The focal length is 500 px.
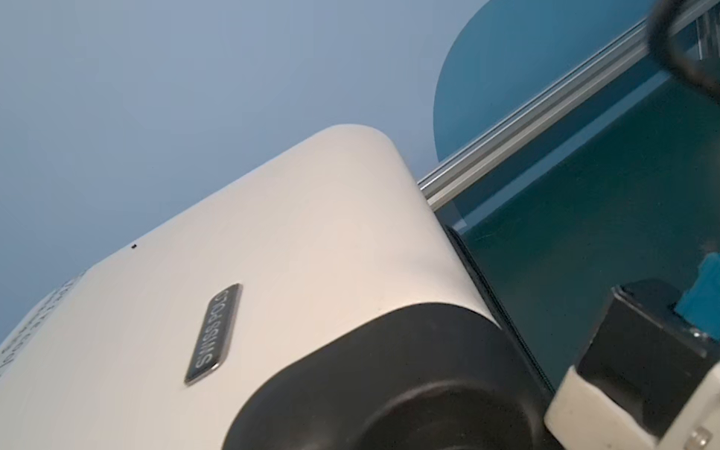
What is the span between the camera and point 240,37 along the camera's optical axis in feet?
1.65

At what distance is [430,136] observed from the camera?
0.56 m

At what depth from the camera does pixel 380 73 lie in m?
0.54

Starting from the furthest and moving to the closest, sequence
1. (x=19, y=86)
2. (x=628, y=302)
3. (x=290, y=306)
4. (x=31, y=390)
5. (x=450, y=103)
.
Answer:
(x=450, y=103) → (x=19, y=86) → (x=31, y=390) → (x=290, y=306) → (x=628, y=302)

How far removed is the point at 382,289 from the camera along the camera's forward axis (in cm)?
14.0

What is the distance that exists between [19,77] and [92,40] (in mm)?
59

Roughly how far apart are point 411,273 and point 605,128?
52.8 centimetres

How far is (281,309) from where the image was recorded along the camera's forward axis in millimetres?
158

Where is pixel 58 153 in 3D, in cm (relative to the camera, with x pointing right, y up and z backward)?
(-24.2, 4.9, -50.1)

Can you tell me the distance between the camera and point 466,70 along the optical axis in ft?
1.81

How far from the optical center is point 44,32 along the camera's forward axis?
0.48m

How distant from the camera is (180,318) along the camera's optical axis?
0.641ft

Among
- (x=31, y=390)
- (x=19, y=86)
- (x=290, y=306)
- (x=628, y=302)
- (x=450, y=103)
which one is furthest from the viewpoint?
(x=450, y=103)

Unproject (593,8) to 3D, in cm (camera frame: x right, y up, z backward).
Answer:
(26.1, 22.4, -55.9)

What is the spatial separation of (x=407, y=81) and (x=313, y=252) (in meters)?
0.39

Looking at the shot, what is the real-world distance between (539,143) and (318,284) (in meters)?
0.48

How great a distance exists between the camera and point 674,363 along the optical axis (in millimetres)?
94

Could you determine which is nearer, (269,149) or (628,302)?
(628,302)

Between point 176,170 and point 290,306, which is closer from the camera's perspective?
point 290,306

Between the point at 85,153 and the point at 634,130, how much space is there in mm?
538

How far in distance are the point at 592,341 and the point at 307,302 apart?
0.272ft

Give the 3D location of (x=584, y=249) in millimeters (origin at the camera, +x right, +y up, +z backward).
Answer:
(205, -19, -431)

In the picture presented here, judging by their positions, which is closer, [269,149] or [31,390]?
[31,390]
